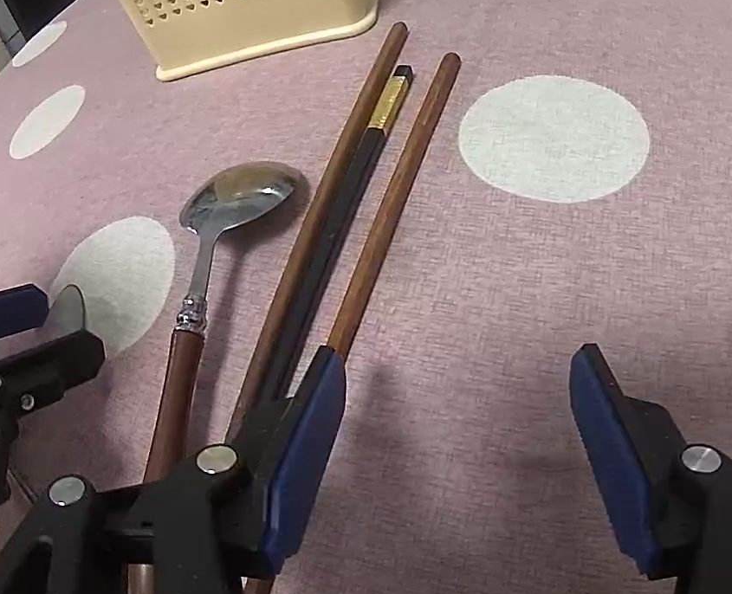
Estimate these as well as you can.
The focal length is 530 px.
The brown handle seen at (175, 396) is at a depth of 14.8 cm.
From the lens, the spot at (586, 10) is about 21.2 cm away.
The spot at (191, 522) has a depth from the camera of 7.1 cm.
